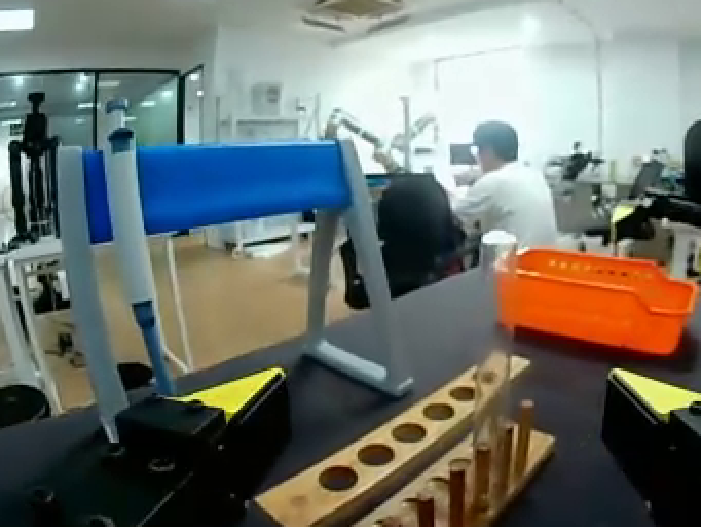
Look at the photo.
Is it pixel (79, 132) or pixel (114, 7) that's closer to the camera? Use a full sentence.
From the camera's viewpoint, the closer of pixel (79, 132) and pixel (114, 7) is pixel (114, 7).
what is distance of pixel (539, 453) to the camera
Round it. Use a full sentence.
The image puts pixel (539, 453) at a depth of 0.3 m.
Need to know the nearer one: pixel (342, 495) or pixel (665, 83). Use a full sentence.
In this photo, of pixel (342, 495) and pixel (665, 83), the one closer to the camera is pixel (342, 495).
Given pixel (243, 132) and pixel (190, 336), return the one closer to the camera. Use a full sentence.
Weighing pixel (243, 132) against pixel (190, 336) for camera distance, the nearer is pixel (190, 336).
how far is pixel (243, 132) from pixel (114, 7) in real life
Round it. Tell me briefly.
Straight-line distance, pixel (114, 7) to pixel (243, 132): 2.1 m.
